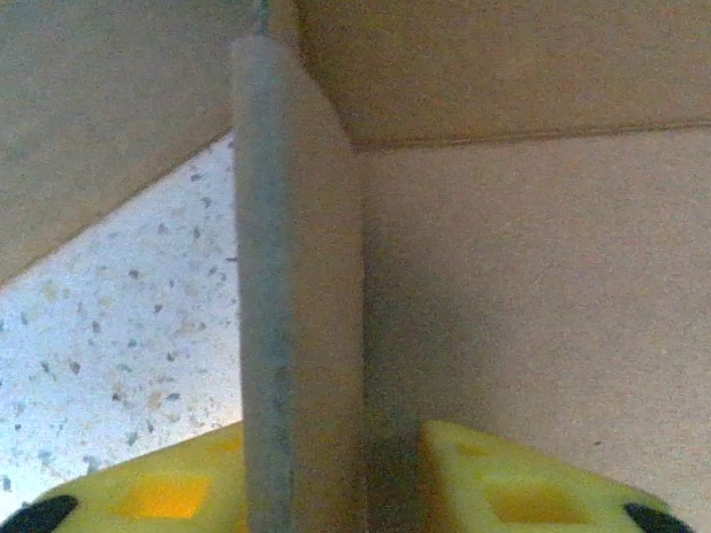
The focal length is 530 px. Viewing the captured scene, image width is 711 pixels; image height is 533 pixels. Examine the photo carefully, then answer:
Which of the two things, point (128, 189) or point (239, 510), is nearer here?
point (239, 510)

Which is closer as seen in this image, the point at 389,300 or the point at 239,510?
the point at 239,510

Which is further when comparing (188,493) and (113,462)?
(113,462)

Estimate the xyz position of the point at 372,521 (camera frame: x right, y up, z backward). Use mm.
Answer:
(3, -47, -98)

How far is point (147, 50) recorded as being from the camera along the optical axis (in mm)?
104

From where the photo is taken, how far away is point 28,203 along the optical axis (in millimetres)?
107

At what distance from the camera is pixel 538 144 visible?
0.307 feet

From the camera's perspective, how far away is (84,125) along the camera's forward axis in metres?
0.105

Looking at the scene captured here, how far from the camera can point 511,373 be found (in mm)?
95

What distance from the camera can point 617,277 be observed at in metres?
0.093

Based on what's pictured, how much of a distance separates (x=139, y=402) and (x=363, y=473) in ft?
0.158

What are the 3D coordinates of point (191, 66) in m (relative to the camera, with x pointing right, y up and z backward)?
(-0.033, 0.040, -0.104)

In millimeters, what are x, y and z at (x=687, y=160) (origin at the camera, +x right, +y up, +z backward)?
(58, 18, -91)

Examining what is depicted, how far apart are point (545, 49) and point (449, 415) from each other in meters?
0.063

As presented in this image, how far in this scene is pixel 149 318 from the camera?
106 millimetres

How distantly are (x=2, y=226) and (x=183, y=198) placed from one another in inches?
1.57

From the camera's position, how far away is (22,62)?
10.5 centimetres

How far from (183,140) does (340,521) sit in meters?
0.076

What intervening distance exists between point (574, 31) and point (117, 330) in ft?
0.322

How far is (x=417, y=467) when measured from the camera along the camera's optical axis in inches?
3.68

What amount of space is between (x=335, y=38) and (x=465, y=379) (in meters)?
0.062
